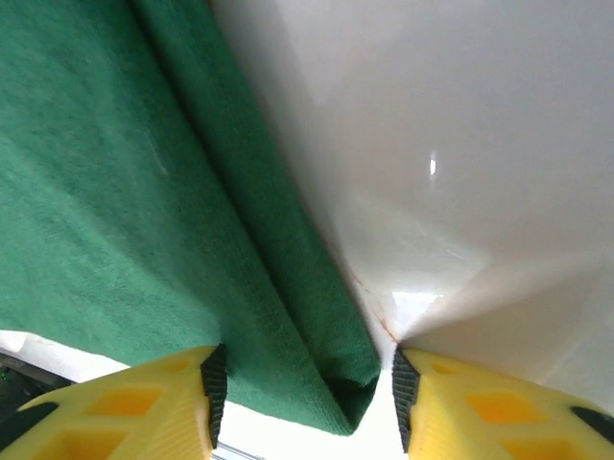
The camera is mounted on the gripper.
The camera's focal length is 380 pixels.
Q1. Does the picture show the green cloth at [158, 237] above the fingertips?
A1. yes

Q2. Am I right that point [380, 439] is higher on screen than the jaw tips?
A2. no

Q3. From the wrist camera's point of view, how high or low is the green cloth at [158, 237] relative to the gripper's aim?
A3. up: 31 mm

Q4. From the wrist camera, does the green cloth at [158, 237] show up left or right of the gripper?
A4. left

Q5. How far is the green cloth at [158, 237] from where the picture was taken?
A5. about 87 mm

